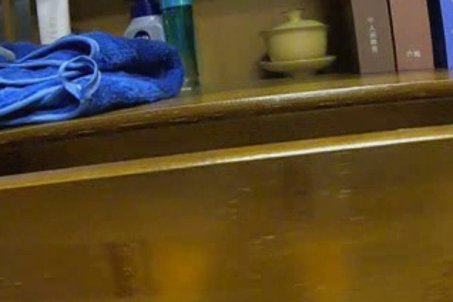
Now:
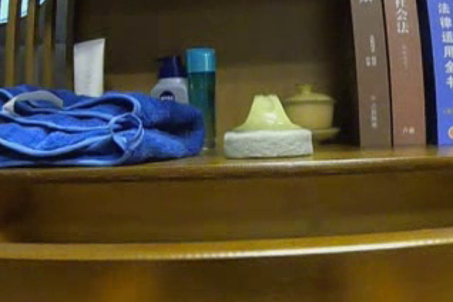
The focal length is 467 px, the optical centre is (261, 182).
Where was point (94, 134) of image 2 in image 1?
[47, 85]
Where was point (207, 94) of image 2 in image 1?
[184, 30]
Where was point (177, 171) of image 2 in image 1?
[144, 117]
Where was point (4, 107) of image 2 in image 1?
out of view
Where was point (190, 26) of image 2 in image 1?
out of view
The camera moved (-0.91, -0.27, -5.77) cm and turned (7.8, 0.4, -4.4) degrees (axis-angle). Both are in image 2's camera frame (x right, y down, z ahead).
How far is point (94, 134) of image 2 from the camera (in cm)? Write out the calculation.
In image 1: (47, 85)
Lens distortion: too large to triangulate
Depth ≈ 34.5 cm
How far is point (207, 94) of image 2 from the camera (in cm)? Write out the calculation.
In image 1: (184, 30)
Lens distortion: too large to triangulate
Depth ≈ 57.8 cm
